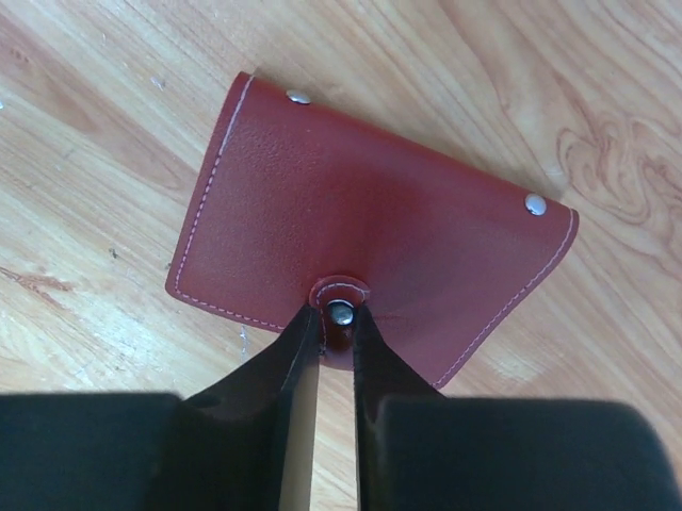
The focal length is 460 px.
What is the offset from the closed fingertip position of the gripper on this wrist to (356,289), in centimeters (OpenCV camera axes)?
(0.6, -0.8, -0.9)

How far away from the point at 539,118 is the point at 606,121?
2.1 cm

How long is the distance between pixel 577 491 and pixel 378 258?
0.111 metres

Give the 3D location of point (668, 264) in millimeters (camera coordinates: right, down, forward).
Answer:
(116, 3, 158)

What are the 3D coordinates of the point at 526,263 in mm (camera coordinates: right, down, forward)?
(57, 2, 139)

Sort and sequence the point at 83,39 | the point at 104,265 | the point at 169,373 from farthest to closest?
the point at 169,373
the point at 104,265
the point at 83,39

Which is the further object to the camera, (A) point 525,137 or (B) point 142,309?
(B) point 142,309

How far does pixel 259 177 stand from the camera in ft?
0.422

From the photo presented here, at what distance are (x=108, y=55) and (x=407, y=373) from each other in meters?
0.112

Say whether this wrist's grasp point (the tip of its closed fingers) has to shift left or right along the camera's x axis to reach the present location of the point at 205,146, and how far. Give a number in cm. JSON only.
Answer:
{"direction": "left", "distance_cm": 3.8}

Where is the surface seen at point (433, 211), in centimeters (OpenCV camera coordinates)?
(2.7, -1.3, 13.1)

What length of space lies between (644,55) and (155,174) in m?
0.144

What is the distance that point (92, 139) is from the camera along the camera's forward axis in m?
0.133

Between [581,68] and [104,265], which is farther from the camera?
[104,265]

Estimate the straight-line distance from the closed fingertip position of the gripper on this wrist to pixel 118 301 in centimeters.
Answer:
7.7

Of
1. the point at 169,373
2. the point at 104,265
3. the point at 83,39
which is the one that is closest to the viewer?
the point at 83,39

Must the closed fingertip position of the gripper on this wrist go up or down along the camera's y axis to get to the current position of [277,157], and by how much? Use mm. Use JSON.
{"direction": "up", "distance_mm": 46}

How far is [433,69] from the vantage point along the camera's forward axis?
12.5 centimetres

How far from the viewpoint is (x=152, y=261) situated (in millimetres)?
154

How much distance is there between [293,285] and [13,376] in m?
0.122

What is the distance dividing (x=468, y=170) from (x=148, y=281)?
111mm

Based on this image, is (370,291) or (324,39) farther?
(370,291)

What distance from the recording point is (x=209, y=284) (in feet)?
0.482

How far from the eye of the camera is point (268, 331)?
0.515ft

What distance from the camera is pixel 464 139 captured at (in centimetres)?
13.5

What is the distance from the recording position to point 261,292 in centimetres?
14.7

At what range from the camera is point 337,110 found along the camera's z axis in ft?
0.426
